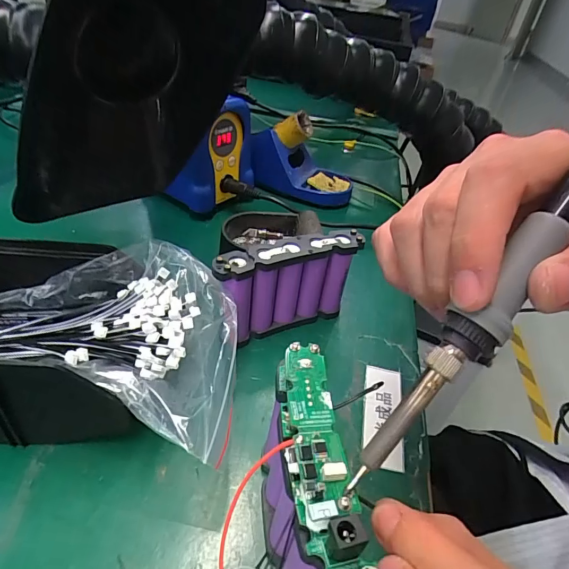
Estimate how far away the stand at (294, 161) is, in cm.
50.6
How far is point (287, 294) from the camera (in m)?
0.302
